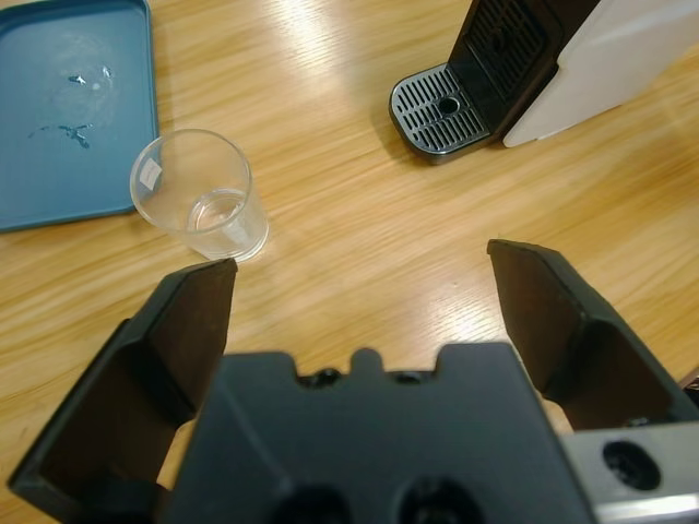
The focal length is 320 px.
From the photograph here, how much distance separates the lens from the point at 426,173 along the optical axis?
312mm

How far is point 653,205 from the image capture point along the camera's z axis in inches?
13.05

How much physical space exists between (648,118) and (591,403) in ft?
1.449

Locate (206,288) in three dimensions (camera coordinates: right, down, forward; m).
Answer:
(-0.046, 0.002, 0.099)

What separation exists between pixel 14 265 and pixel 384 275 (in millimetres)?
306

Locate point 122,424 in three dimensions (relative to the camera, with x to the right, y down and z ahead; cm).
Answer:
(-5.1, 3.1, 7.0)

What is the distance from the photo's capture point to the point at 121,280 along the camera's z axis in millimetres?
265

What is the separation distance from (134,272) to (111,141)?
0.400 ft

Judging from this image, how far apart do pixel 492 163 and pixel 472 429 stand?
1.087ft

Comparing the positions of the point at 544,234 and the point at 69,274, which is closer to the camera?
the point at 69,274

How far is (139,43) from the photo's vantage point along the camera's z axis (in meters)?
0.304

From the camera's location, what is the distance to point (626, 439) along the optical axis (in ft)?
0.158

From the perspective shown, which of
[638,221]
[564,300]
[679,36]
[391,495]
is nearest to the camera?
[391,495]

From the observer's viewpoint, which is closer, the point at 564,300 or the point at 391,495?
the point at 391,495

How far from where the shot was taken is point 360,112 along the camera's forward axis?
12.49 inches

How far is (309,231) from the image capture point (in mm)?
289

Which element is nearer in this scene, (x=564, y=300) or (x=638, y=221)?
(x=564, y=300)

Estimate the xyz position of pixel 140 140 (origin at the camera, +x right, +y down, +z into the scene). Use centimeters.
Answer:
(-19.2, -12.7, 28.6)

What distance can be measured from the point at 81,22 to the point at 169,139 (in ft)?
0.788

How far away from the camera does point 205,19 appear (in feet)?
1.050

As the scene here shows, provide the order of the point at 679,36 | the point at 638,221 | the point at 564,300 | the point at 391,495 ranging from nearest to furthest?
the point at 391,495, the point at 564,300, the point at 679,36, the point at 638,221

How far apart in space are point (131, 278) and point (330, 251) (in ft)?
0.541

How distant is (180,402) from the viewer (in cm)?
8.4
